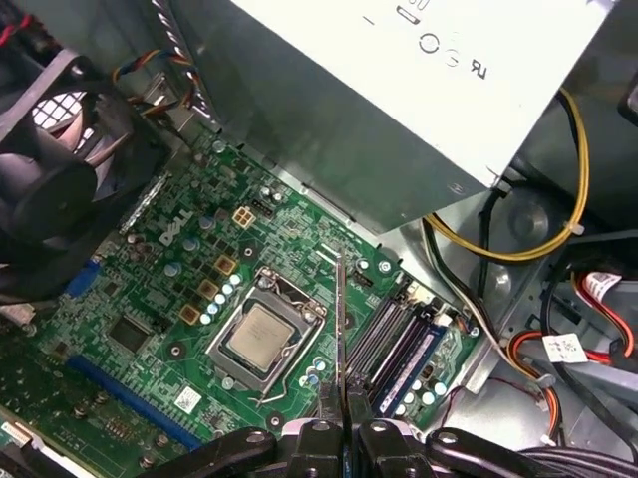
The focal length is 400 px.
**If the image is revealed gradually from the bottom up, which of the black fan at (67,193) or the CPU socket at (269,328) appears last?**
the black fan

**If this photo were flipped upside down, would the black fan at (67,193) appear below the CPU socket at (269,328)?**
yes

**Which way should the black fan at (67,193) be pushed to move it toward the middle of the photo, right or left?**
right

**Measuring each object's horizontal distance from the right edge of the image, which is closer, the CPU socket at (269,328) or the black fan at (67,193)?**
the CPU socket

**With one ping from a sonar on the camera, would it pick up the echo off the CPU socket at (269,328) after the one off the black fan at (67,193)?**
yes

